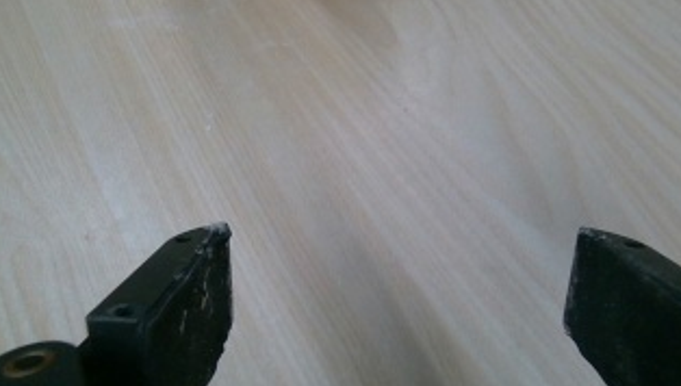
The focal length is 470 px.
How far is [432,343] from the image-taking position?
154 mm

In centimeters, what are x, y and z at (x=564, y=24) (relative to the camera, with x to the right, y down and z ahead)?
(9.2, -6.9, 19.4)

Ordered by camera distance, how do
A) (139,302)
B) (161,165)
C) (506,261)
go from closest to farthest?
(139,302) → (506,261) → (161,165)

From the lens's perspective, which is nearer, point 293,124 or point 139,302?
point 139,302

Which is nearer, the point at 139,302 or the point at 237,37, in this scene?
the point at 139,302

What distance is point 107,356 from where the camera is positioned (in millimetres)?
64

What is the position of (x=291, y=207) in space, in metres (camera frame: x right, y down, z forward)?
(-0.018, 0.005, 0.174)

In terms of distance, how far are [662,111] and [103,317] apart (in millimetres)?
199

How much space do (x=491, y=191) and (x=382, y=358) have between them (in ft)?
0.234

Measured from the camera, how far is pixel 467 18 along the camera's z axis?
19.8 centimetres

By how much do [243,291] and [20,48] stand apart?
149mm

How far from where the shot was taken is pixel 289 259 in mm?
167

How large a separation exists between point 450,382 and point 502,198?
67 mm

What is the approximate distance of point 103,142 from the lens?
190 mm

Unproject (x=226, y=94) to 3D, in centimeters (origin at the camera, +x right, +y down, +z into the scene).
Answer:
(-4.6, -4.0, 19.3)

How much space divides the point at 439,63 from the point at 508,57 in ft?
0.092

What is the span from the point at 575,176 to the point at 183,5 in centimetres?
17.7

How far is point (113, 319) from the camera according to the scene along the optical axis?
0.063 m

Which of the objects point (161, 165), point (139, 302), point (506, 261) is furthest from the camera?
point (161, 165)

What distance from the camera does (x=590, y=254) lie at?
0.288 feet

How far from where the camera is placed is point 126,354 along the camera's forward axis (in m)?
0.063

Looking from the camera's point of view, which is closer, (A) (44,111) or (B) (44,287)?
(B) (44,287)

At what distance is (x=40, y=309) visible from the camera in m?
0.167
